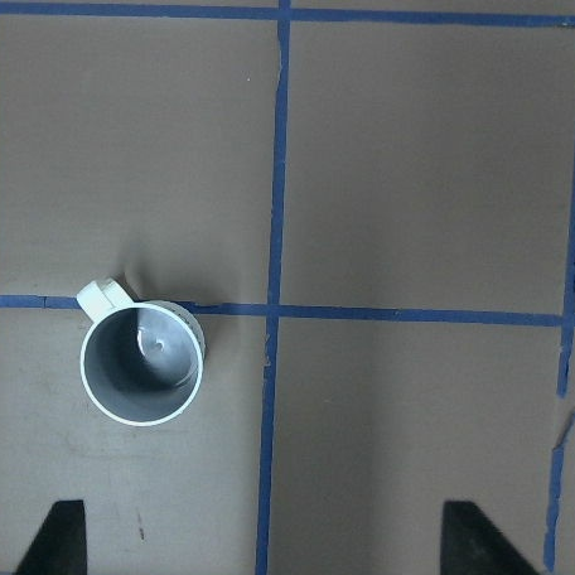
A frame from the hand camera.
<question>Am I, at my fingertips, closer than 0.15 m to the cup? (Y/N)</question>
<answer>N.</answer>
